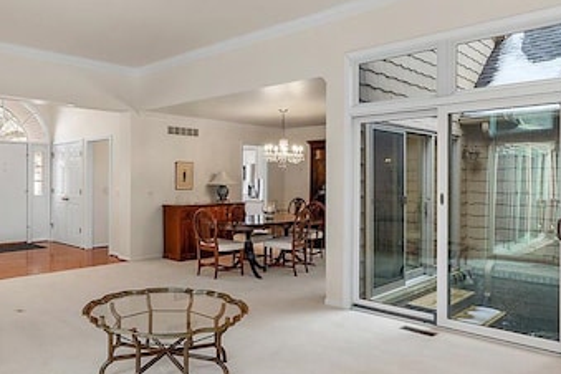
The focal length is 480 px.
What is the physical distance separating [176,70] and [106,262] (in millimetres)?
3130

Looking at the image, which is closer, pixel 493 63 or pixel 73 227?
pixel 493 63

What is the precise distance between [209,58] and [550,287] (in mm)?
4318

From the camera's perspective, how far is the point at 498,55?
417cm

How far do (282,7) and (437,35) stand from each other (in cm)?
144

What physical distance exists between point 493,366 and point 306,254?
13.9 ft

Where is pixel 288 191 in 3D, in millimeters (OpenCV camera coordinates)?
(110, 86, 10552)

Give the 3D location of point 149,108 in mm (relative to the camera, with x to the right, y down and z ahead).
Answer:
(-2005, -1196, 7009)

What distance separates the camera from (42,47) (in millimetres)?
5570

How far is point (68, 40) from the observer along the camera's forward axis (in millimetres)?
5369

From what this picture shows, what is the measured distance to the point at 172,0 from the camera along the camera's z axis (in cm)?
437

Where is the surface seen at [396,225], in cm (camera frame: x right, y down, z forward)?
(108, 38, 492)

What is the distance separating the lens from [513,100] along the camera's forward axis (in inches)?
161

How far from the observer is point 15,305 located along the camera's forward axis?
4484mm

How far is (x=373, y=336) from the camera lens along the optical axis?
4126 mm

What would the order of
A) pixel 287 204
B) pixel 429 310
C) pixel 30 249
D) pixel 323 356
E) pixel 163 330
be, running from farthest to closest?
pixel 287 204, pixel 30 249, pixel 429 310, pixel 323 356, pixel 163 330

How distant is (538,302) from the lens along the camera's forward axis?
4094 millimetres

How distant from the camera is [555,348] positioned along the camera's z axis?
3.93 meters

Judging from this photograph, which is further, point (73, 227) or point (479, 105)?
point (73, 227)

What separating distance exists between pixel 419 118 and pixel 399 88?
331 millimetres

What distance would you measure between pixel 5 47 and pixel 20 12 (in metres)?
1.24

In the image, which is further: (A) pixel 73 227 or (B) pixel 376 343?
(A) pixel 73 227

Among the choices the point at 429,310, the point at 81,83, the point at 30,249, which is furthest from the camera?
the point at 30,249
